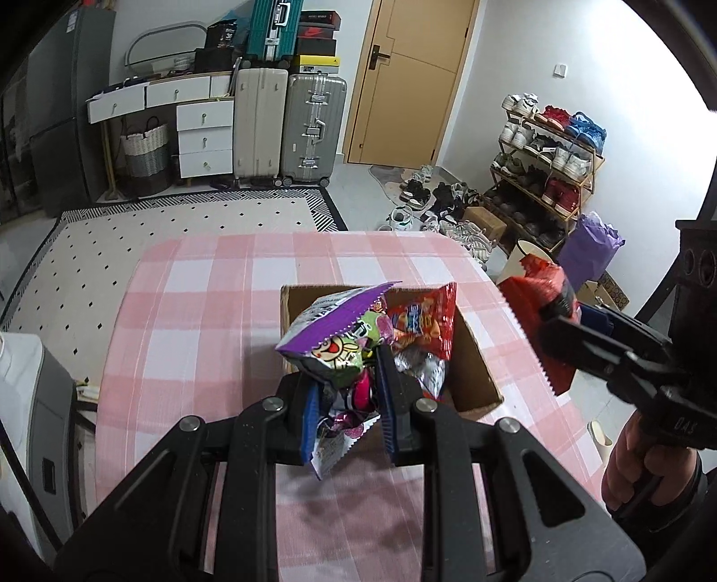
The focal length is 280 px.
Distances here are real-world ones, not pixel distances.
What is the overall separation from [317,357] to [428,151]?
375.9 cm

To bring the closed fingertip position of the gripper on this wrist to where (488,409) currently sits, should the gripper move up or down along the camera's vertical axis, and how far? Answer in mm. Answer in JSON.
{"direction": "down", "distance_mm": 110}

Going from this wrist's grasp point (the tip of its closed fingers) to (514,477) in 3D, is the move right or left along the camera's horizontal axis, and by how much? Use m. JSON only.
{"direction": "right", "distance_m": 0.039}

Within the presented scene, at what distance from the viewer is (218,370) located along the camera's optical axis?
0.34 metres

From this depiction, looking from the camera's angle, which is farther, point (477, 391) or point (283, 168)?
point (283, 168)

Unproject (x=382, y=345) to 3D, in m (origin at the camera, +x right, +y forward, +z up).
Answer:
(0.012, 0.113, -0.026)

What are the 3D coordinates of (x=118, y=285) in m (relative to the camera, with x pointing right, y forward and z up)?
(-1.253, 1.078, -0.013)

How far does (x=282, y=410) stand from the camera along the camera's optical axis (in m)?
0.08

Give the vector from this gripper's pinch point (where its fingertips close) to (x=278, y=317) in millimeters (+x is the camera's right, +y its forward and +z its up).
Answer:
(-122, 308, -20)

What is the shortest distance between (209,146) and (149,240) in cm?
83.3

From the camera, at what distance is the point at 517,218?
2032 mm

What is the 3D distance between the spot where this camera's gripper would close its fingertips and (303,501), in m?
0.25

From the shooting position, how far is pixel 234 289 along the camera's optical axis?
18.19 inches

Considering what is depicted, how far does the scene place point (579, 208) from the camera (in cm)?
153.9

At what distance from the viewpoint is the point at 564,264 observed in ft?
5.25

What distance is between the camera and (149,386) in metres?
0.29

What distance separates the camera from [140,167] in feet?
4.84

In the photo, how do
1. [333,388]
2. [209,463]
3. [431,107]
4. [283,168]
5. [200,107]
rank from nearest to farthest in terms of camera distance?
1. [209,463]
2. [333,388]
3. [200,107]
4. [283,168]
5. [431,107]

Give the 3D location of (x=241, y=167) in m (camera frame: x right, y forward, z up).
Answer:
(-0.872, 1.911, 0.908)

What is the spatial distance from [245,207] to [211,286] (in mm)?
1596

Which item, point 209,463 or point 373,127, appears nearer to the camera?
point 209,463

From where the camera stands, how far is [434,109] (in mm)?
2835

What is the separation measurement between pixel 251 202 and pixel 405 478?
2.02m

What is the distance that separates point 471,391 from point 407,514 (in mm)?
180

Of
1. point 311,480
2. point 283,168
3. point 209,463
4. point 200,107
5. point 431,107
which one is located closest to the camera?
point 209,463

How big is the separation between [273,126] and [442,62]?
2280 millimetres

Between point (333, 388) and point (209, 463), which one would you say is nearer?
point (209, 463)
